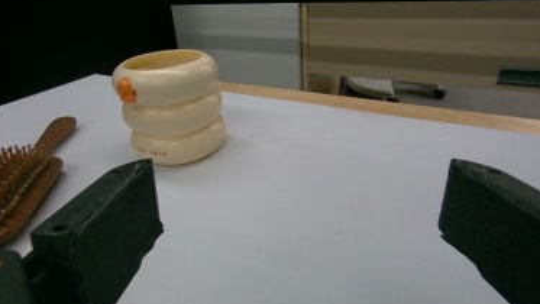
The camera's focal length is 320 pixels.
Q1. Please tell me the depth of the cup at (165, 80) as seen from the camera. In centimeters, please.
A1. 27.6 cm, roughly.

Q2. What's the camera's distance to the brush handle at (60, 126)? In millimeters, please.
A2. The brush handle at (60, 126) sits about 389 mm away.

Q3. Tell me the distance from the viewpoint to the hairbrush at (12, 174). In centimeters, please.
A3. It's about 26.7 cm away.

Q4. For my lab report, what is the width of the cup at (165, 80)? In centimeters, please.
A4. It's about 9.6 cm across.

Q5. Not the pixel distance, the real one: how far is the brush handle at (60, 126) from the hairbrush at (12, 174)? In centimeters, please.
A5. It comes to 13.8 cm.

